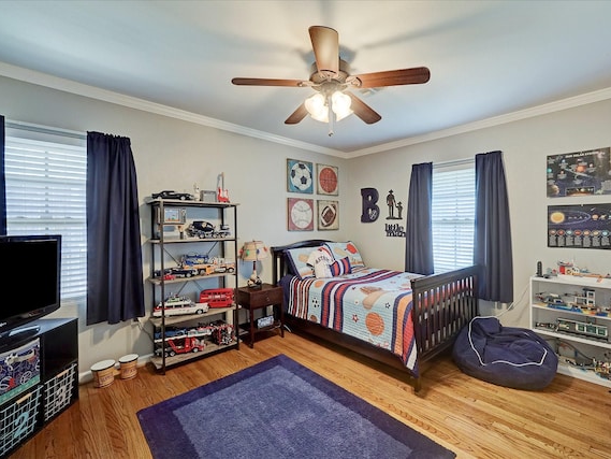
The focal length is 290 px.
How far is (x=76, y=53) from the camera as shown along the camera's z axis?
2101 millimetres

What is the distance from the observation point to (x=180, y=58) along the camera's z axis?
6.97ft

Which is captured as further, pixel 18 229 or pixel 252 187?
pixel 252 187

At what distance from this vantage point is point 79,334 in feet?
8.55

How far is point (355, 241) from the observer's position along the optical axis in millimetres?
4785

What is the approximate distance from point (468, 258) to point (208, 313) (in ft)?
10.0

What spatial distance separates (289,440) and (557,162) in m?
3.42

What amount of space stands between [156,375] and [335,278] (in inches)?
80.4

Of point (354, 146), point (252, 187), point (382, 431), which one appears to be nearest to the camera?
point (382, 431)

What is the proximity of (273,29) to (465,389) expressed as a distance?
3.02m

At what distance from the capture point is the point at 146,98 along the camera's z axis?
111 inches

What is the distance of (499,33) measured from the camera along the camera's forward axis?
1.76 meters

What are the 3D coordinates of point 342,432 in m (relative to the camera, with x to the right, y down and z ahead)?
(0.25, 1.33, 1.88)

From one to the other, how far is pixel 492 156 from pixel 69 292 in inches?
171

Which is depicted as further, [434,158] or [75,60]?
[434,158]

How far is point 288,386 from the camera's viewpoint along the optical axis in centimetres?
245

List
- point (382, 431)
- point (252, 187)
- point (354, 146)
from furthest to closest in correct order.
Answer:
point (354, 146), point (252, 187), point (382, 431)

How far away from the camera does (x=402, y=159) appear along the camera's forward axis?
4.08 m

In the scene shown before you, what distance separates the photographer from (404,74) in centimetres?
165

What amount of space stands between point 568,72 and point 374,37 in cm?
169

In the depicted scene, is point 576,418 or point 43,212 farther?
point 43,212

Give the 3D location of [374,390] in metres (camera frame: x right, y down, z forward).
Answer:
(0.58, 1.33, 2.35)

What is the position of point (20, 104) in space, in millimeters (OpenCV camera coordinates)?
(-2212, -974, 2373)
